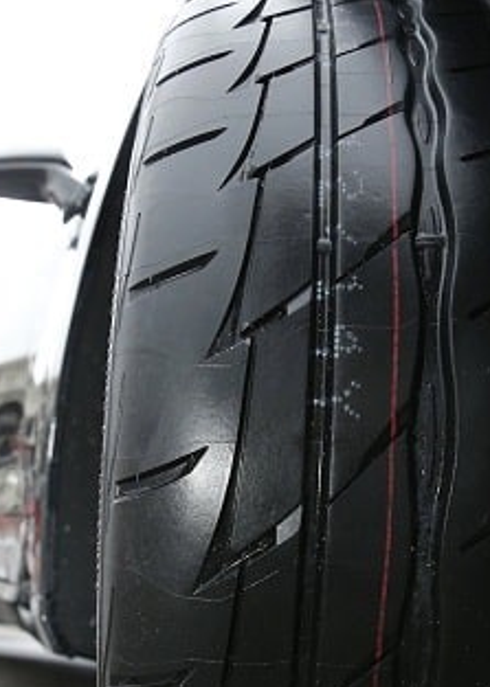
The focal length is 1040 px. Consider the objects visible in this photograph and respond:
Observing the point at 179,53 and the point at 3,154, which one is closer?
the point at 179,53

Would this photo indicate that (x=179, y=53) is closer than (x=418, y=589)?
No

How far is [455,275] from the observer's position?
933mm

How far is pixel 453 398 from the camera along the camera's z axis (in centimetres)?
90

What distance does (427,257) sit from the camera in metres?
0.94

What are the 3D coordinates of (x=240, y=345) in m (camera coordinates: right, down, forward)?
(0.00, 0.00, 0.92)

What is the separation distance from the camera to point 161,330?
96 cm

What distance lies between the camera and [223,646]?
871mm

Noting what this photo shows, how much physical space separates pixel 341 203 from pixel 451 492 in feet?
0.92

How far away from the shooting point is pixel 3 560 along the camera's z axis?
183 centimetres

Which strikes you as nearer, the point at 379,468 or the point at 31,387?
the point at 379,468

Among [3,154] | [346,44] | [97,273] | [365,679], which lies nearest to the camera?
[365,679]

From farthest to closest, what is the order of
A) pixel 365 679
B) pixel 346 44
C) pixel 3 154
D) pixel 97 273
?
pixel 3 154
pixel 97 273
pixel 346 44
pixel 365 679

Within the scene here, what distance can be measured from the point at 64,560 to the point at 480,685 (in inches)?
30.6

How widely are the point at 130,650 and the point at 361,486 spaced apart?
0.26 m

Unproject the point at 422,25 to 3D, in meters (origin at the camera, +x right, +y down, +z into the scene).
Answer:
(0.18, -0.33, 1.11)

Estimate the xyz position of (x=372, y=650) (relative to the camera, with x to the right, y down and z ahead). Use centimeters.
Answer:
(11, 26, 86)

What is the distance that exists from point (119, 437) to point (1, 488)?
1021 millimetres

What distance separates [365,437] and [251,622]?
0.19 meters

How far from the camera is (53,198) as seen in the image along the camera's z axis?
1974 millimetres

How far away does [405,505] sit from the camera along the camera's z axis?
2.87 feet

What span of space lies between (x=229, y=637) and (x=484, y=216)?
1.45 ft

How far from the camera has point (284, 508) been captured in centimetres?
88
